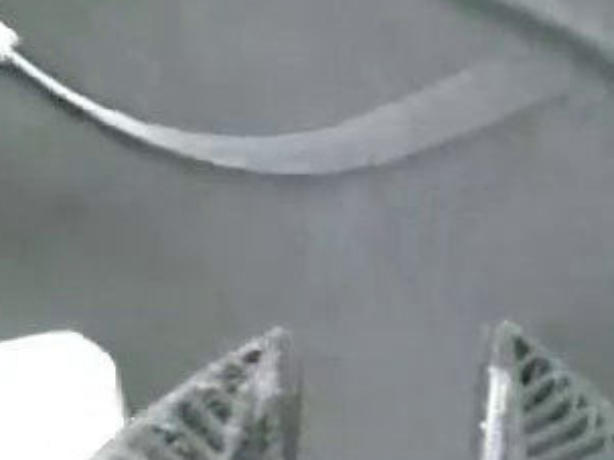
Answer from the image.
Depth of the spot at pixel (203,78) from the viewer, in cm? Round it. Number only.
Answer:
20
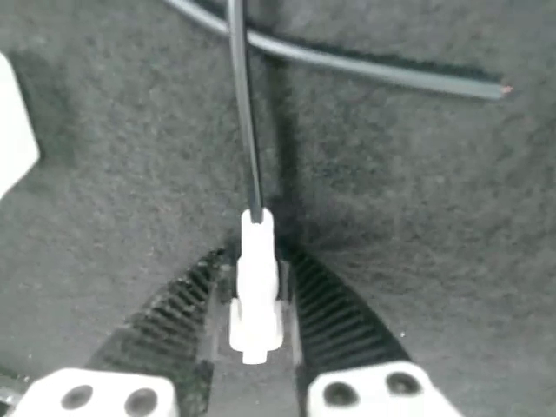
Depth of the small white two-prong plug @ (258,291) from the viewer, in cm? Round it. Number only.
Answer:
11
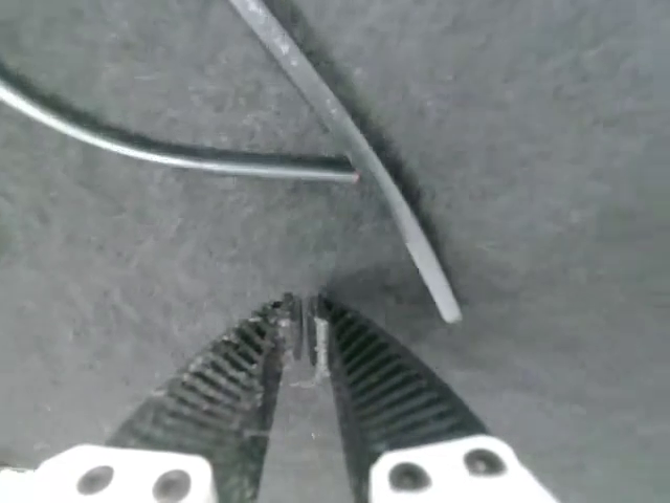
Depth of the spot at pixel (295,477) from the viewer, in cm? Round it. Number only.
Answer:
19
